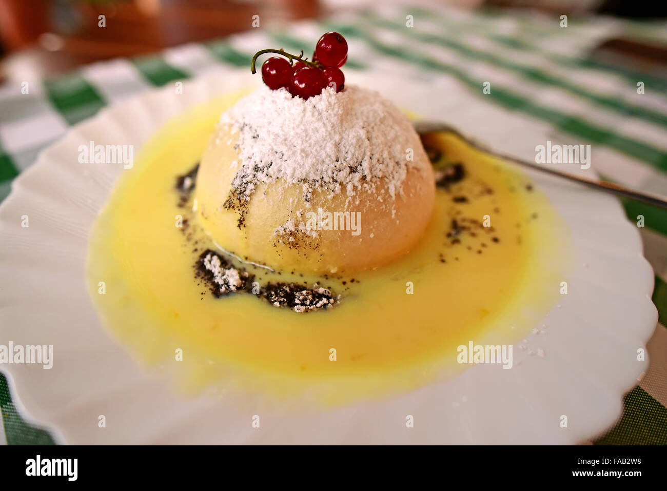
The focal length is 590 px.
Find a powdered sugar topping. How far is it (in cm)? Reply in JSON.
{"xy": [320, 139], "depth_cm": 23.8}
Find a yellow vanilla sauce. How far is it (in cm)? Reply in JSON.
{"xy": [367, 304], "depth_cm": 23.8}
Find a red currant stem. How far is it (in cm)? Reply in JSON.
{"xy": [286, 56], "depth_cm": 23.5}
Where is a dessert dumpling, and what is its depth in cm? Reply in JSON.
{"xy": [316, 182], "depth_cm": 23.9}
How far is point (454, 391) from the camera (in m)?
0.202
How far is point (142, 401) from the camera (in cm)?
19.2
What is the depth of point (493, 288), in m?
0.247
